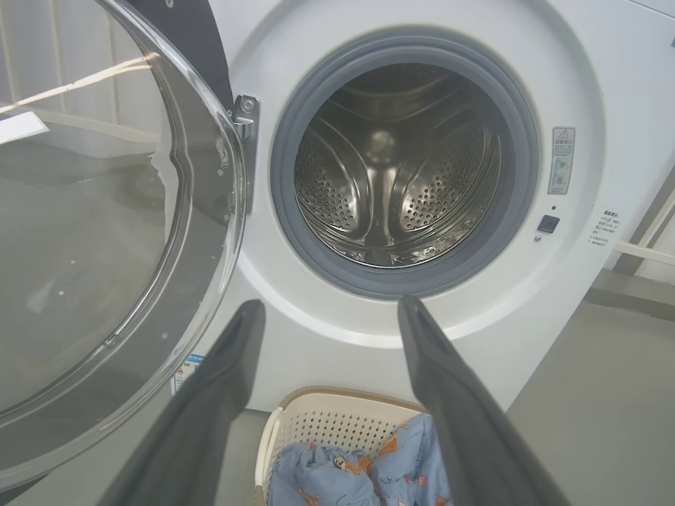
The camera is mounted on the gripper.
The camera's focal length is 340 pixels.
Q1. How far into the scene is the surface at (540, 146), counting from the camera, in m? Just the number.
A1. 0.417

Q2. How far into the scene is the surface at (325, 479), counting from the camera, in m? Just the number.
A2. 0.459

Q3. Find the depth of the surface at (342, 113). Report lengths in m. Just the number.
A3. 0.732

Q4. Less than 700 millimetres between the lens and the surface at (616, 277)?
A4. no

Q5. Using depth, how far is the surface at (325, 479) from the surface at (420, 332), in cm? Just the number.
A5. 47.8

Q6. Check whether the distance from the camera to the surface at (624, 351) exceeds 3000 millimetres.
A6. no

